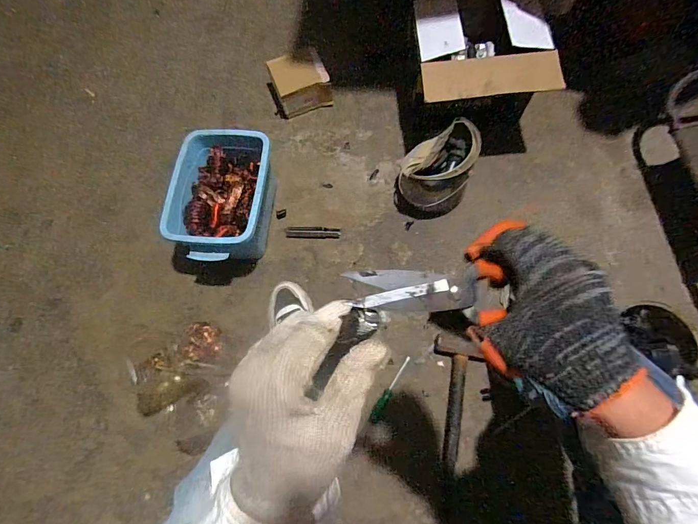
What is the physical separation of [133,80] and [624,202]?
52.04 inches

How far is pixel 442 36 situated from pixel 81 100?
1.01 metres

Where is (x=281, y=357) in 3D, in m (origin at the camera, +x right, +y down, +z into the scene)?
(-0.038, 0.053, 0.205)

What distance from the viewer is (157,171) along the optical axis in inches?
37.89

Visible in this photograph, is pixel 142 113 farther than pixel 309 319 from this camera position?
Yes

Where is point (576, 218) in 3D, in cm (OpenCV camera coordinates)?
(51.7, -9.8, 84.0)

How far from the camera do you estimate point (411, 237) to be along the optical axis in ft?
2.75

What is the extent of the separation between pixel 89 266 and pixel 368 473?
2.579 feet

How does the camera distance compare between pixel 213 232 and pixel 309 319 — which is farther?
pixel 213 232

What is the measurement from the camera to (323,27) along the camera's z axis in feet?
3.08

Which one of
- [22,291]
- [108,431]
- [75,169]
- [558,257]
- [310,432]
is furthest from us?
[75,169]

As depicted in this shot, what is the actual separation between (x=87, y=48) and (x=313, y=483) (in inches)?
56.20

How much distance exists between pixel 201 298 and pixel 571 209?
2.872ft

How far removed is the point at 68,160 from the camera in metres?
1.00

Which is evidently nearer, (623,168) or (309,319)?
(309,319)

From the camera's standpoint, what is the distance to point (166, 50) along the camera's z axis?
108.2 cm

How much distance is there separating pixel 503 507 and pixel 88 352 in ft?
2.93

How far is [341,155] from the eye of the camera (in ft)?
3.03

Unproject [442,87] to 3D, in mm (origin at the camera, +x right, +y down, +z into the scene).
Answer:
(183, -340, 715)

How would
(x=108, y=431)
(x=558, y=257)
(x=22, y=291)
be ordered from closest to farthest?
(x=558, y=257)
(x=108, y=431)
(x=22, y=291)

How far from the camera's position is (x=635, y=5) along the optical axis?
74.9 centimetres

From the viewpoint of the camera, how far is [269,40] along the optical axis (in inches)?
41.39

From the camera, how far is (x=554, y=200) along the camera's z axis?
852 mm
